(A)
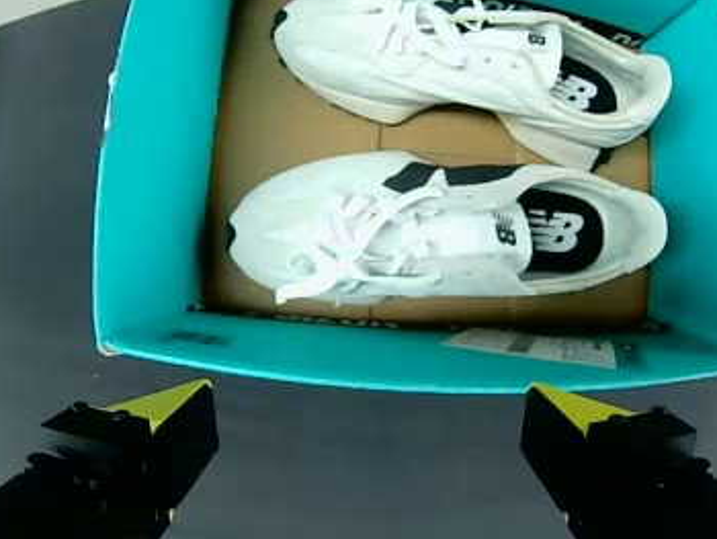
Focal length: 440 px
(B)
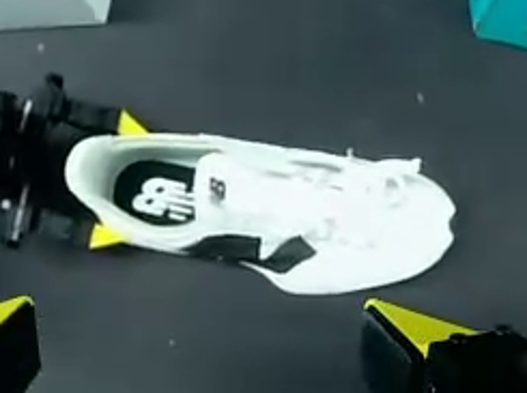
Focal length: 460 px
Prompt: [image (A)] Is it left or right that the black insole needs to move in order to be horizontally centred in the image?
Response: left

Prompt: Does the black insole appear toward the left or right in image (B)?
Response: left

